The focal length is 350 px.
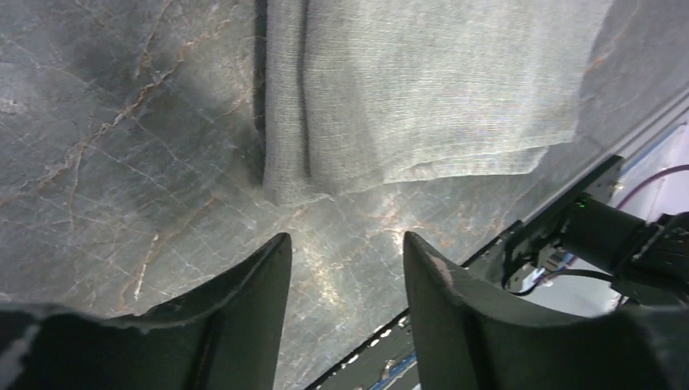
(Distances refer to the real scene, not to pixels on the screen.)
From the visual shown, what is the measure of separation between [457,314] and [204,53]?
0.399 feet

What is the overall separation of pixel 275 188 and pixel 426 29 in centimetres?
11.1

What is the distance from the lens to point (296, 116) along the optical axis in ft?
0.523

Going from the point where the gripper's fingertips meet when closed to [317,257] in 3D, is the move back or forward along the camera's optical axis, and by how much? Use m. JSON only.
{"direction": "forward", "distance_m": 0.056}

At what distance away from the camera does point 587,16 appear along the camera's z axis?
25.5cm

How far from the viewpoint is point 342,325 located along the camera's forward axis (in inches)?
9.73

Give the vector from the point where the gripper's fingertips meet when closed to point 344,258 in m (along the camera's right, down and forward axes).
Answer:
(-0.002, 0.020, 0.070)

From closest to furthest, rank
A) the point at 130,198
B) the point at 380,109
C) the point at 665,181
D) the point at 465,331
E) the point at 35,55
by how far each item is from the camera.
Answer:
the point at 465,331 < the point at 35,55 < the point at 130,198 < the point at 380,109 < the point at 665,181

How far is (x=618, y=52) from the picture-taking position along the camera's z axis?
0.308 m

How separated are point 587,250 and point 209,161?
1.203ft

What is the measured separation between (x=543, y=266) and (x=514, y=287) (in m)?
0.044

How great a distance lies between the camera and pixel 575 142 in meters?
0.335

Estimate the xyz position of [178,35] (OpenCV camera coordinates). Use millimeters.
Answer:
(-60, -56, 122)

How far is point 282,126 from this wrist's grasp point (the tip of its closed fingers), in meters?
0.058

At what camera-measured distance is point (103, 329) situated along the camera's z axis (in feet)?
0.128

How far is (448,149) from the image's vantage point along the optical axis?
0.225 m

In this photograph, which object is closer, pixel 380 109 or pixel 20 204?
pixel 20 204

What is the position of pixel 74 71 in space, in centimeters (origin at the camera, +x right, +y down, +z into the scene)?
(-8.7, -3.9, 11.0)

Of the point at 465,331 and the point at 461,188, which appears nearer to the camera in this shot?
the point at 465,331

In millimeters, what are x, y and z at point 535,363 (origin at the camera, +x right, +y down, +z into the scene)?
(25, 23, 47)

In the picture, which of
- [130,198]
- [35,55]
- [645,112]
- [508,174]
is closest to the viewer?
[35,55]

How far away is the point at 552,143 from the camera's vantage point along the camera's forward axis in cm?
29.1

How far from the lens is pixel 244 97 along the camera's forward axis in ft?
0.469

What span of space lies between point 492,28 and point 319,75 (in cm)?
11.8

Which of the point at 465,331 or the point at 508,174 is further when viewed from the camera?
the point at 508,174

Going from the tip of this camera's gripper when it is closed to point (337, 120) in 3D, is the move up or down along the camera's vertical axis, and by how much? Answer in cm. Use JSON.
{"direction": "up", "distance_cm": 5.5}

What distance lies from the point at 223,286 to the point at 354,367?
0.739ft
